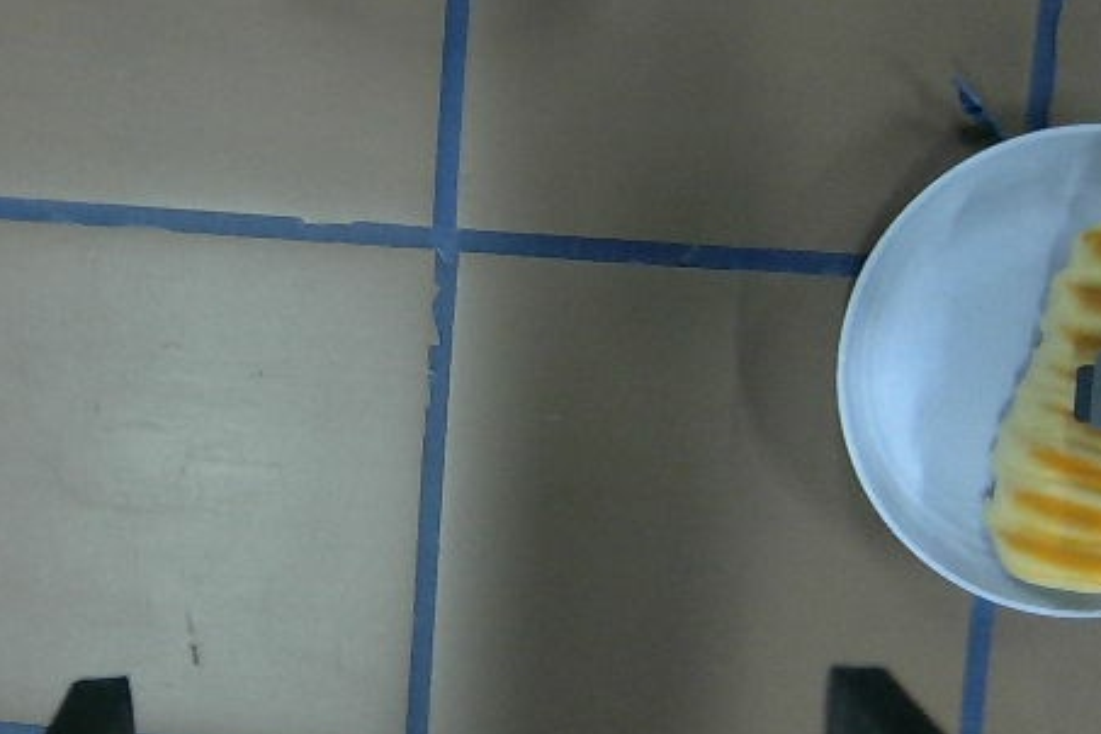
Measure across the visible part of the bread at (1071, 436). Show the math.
True size: about 13.1 cm
Edges: (1071, 258), (1071, 589)
Apparent size = 589 - 258 = 331 px
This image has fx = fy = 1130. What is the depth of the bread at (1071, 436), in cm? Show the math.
Distance from the camera = focal length * true size / apparent size = 1130 * 13.1 / 331 = 44.7 cm
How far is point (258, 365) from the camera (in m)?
0.50
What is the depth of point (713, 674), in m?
0.49
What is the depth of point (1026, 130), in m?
0.47
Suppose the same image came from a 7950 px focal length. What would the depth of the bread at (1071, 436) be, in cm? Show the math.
Distance from the camera = focal length * true size / apparent size = 7950 * 13.1 / 331 = 314.6 cm
